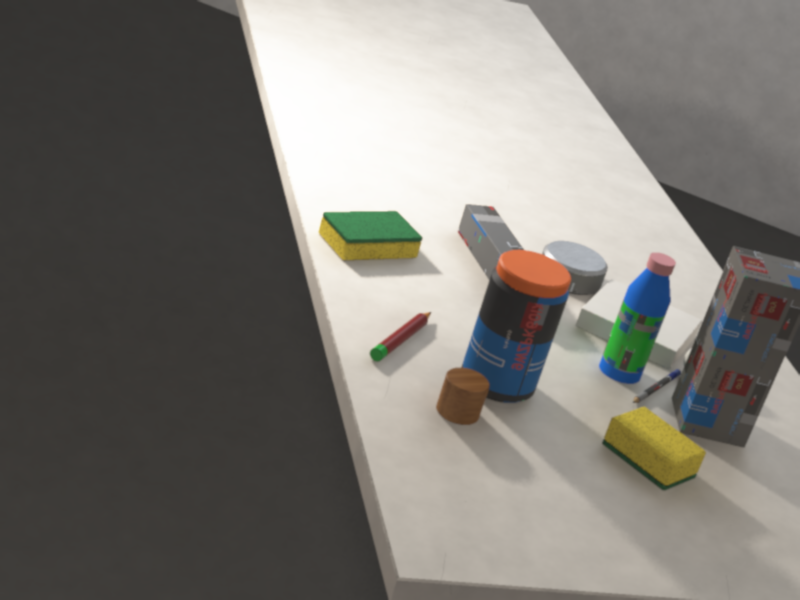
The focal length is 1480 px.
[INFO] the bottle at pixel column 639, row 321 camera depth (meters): 1.65
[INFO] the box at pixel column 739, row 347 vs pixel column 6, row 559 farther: pixel column 6, row 559
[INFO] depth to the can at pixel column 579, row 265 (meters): 1.85
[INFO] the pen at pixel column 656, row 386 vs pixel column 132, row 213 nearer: pen at pixel column 656, row 386
